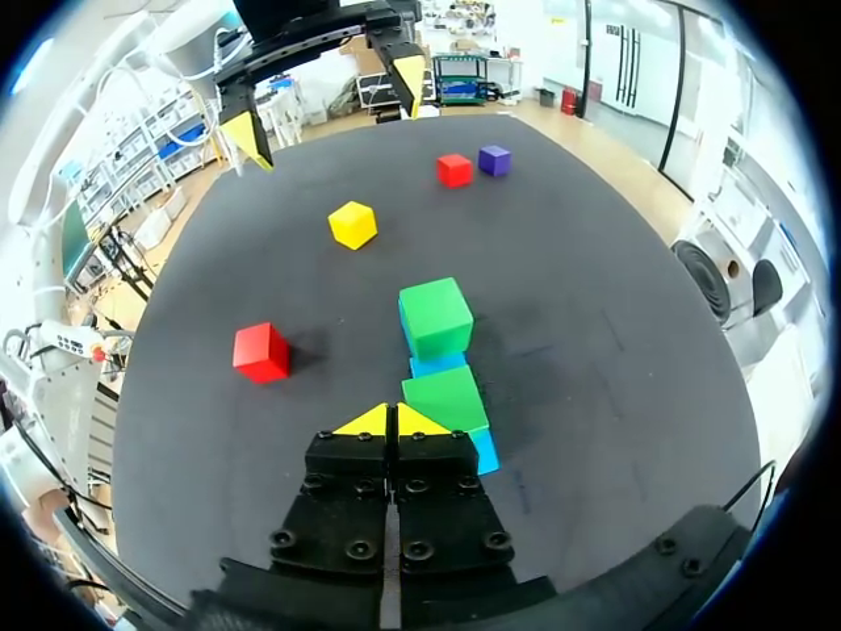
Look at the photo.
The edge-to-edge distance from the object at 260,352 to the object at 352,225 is 108 mm.
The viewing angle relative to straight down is 34°.
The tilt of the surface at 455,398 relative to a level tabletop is 2°.
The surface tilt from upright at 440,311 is 88°.
